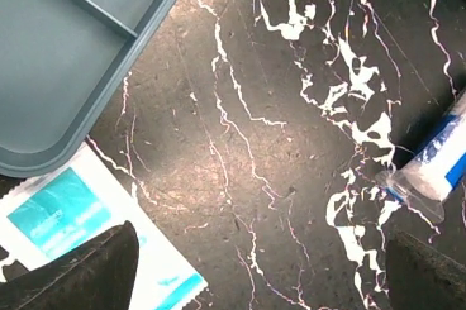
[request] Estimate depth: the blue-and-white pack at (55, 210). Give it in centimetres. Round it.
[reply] approximately 23 cm
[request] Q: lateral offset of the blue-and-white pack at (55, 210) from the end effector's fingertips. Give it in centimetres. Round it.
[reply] 10 cm left
